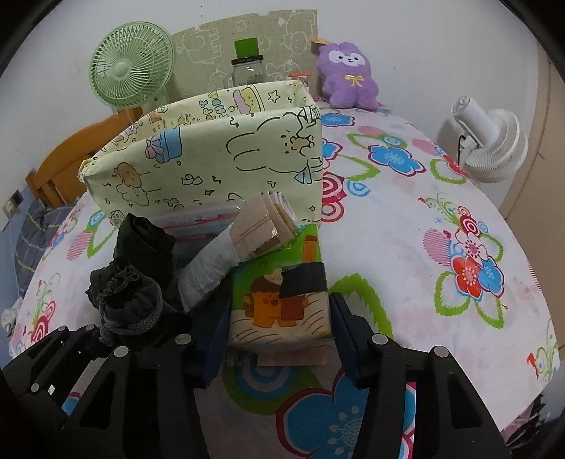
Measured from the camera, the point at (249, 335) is 96 millimeters away.
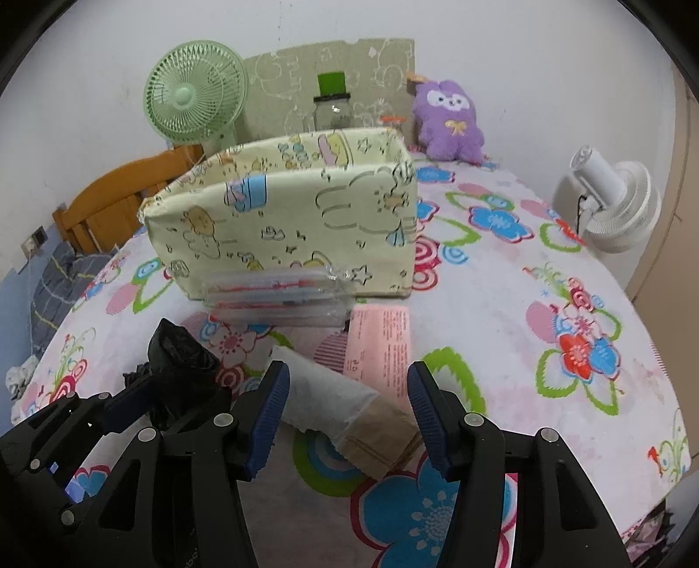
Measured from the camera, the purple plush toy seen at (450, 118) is 404 millimeters away.
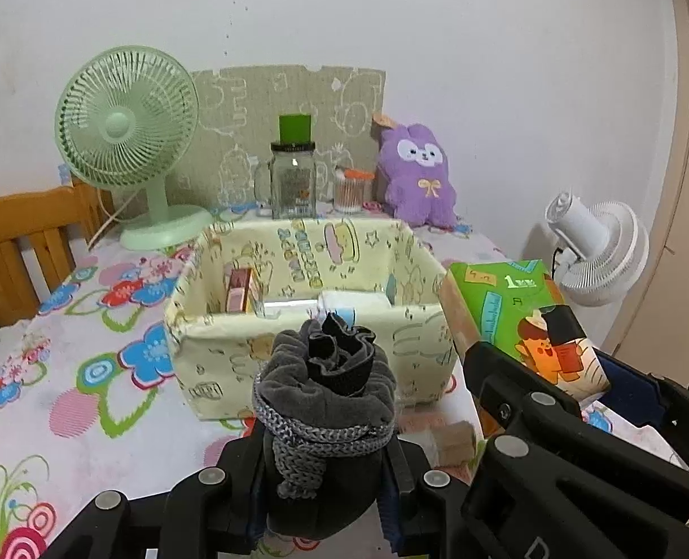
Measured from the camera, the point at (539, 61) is 615 millimeters away.
